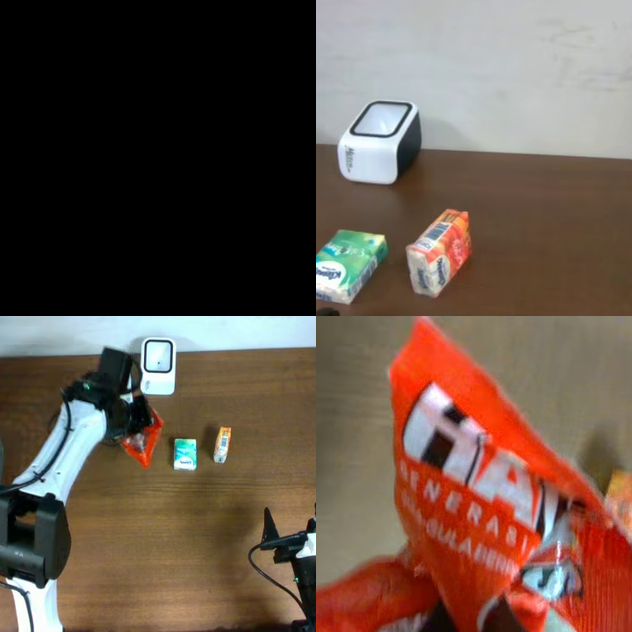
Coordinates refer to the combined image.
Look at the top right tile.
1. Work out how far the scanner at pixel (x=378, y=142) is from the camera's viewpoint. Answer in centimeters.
It's about 50.4 cm away.
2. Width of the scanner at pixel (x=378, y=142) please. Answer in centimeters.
11.9 cm or so.
